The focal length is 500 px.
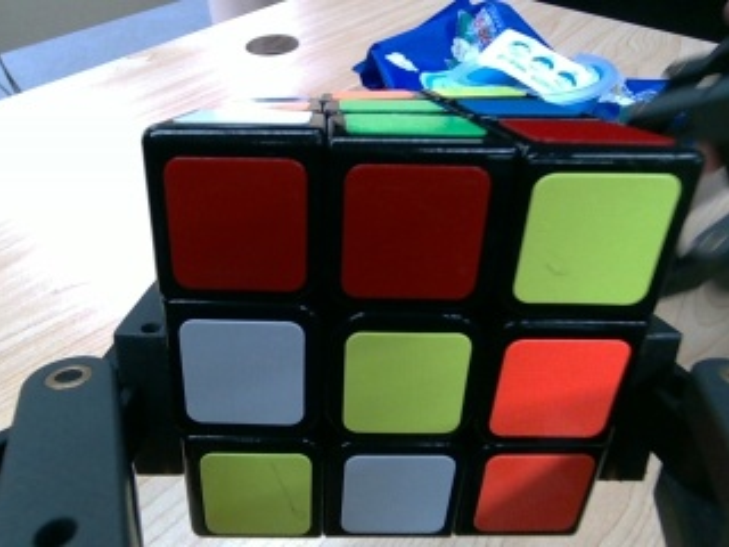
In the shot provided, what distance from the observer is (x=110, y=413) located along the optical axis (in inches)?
2.38

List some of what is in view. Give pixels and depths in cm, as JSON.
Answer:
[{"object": "cube", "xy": [406, 331], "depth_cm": 6.8}]

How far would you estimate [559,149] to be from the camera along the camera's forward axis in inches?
2.38

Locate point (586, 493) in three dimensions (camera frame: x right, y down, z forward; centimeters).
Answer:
(3.5, 3.5, 8.1)

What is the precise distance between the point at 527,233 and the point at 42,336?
22.8cm

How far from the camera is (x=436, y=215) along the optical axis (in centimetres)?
6.2

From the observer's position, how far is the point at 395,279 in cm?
6.5

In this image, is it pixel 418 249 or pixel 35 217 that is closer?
pixel 418 249

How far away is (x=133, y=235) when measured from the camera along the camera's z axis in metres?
0.262

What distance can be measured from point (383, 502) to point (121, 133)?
1.123ft

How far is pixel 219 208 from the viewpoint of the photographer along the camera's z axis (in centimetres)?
6.0

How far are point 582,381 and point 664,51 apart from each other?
458mm

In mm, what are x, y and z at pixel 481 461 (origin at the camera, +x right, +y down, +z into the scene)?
(18, 29, 77)

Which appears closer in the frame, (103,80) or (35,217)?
(35,217)

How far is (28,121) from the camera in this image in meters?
0.349

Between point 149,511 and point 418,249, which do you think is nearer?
point 418,249

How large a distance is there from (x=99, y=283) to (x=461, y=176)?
0.756 ft

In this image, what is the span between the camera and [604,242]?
65mm
